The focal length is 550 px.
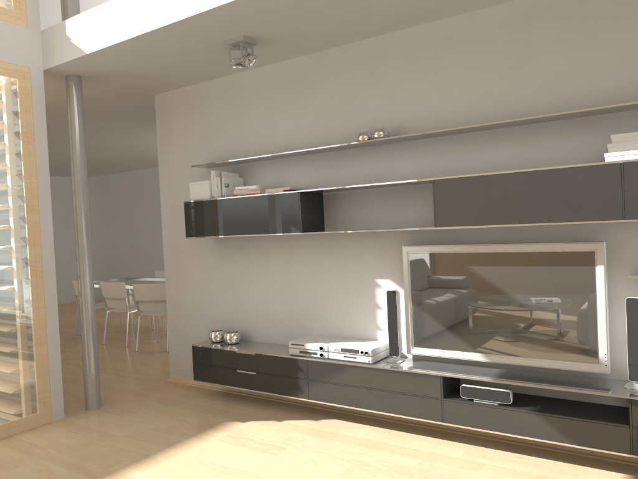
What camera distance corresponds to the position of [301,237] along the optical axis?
14.1ft

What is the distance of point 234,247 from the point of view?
471 centimetres

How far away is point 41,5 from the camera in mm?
7294

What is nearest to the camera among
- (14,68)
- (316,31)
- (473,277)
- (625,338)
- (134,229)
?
(625,338)

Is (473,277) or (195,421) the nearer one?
(473,277)

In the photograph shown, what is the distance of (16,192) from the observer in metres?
4.06

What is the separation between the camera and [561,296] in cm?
317

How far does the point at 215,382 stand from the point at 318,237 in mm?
1469

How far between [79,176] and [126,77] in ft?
2.97

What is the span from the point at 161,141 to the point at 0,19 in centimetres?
159

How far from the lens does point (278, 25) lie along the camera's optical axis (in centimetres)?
354

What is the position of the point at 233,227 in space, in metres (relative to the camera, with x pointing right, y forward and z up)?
(-0.66, 4.30, 0.09)

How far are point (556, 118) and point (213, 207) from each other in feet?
8.43

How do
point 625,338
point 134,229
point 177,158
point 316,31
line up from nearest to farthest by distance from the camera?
point 625,338 → point 316,31 → point 177,158 → point 134,229

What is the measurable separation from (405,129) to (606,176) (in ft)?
4.44

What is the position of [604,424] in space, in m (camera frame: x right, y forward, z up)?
(1.49, 2.89, -0.97)

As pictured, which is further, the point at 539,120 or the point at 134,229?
the point at 134,229

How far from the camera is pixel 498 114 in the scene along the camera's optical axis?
3406 millimetres

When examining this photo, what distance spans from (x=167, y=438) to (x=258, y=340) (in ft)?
3.65

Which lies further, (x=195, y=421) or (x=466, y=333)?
(x=195, y=421)

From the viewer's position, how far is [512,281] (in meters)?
3.32

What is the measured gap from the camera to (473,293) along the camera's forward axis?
346cm

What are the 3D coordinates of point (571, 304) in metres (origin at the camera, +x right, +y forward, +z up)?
(1.43, 3.14, -0.37)
